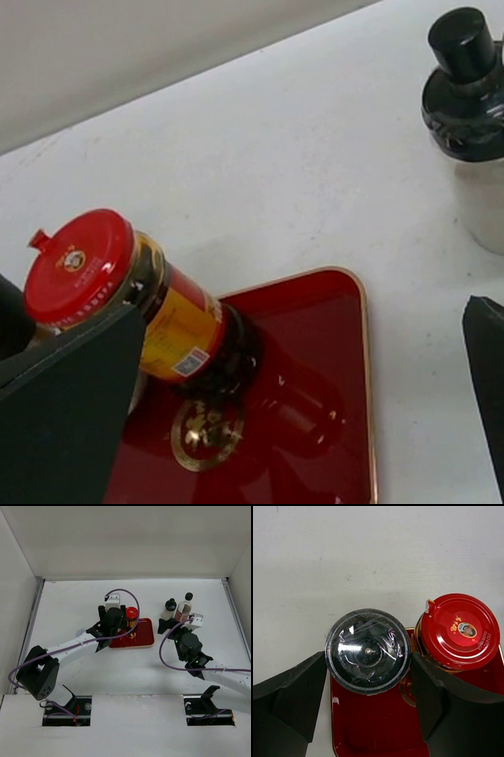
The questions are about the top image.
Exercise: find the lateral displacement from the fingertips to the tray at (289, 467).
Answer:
left 0.5 inches
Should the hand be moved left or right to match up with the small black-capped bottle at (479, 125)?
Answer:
right
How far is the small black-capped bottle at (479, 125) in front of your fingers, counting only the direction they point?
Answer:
4.8 inches
